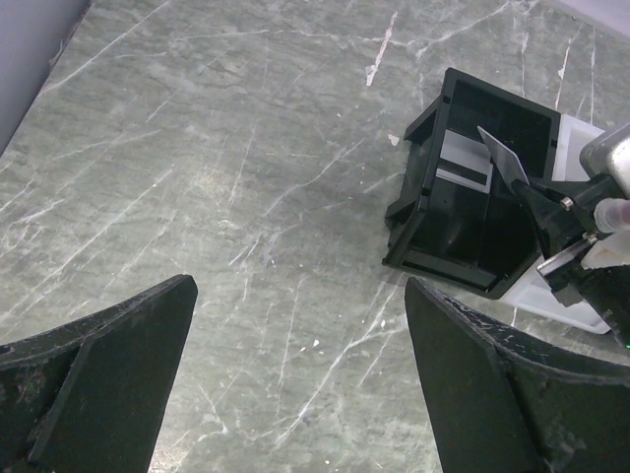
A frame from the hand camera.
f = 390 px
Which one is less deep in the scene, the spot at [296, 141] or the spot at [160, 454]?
the spot at [160, 454]
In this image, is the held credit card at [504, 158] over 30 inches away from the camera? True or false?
false
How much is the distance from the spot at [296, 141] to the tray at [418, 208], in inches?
about 5.7 inches
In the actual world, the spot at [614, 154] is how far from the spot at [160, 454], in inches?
about 14.1 inches
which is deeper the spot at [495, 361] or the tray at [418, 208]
the tray at [418, 208]
